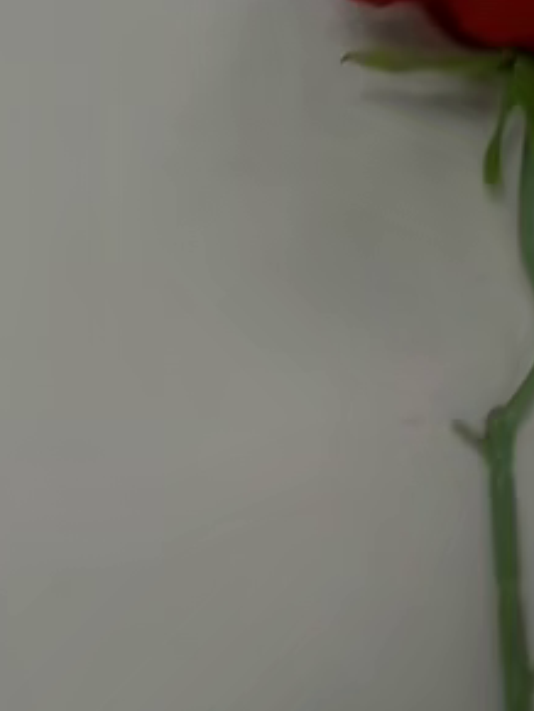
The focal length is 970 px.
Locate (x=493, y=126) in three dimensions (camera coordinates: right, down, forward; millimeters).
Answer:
(54, -54, 233)

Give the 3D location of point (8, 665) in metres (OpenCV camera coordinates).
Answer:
(-0.057, 0.068, 0.207)

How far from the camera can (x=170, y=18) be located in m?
0.220

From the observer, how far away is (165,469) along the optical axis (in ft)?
0.704

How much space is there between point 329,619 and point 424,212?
98 millimetres

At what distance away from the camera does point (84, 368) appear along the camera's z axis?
8.38 inches

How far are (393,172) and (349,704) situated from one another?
125 mm

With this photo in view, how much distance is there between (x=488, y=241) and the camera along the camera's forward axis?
0.757ft

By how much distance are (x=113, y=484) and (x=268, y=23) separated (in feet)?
0.362

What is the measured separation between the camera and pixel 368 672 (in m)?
0.220

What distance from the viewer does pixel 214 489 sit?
0.216m

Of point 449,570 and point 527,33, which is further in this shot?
point 449,570

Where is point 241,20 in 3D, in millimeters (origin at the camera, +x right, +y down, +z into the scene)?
(-6, -76, 223)

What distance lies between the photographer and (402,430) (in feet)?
0.737

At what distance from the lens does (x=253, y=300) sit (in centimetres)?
22.0

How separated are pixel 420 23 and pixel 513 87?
31mm

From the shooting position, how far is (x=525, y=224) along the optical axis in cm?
23.2

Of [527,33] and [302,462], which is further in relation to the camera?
[302,462]

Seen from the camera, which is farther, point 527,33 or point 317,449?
point 317,449

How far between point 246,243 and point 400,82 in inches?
2.11
